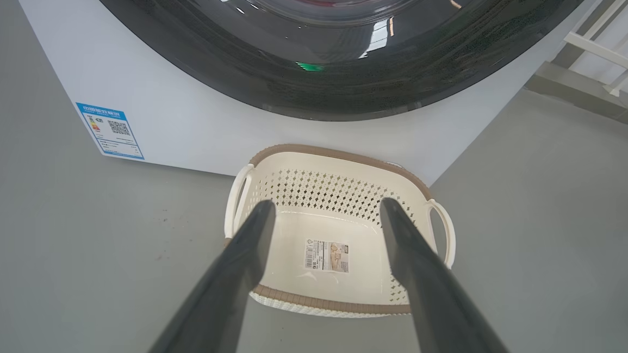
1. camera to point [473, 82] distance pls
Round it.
It's roughly 11 in from the lens.
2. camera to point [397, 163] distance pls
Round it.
It's roughly 18 in from the lens.
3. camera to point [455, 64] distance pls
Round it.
It's roughly 10 in from the lens.
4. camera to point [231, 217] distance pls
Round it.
It's roughly 12 in from the lens.
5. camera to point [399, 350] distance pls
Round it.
It's roughly 16 in from the lens.
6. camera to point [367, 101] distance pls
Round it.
It's roughly 12 in from the lens.
